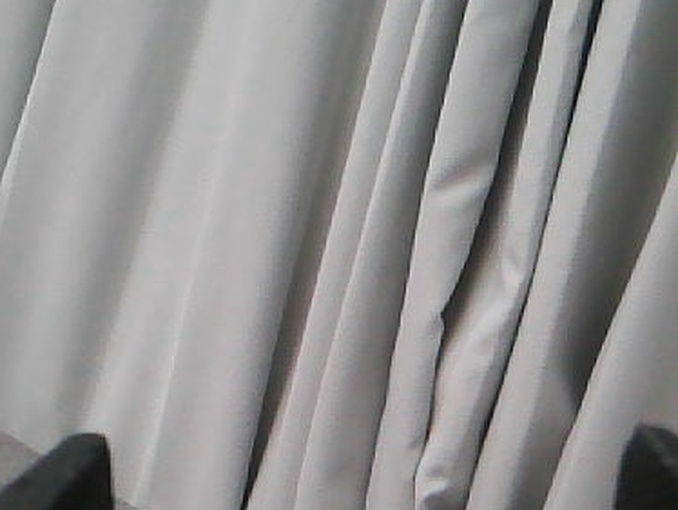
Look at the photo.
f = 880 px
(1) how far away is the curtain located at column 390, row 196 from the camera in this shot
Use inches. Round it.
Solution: 26
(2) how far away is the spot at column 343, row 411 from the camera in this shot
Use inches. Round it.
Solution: 26
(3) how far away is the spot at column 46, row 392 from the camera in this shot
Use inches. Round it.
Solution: 33
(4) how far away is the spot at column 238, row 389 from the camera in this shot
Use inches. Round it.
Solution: 29
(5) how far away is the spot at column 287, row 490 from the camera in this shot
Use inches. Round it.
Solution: 28
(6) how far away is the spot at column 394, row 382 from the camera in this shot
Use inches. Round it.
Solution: 26
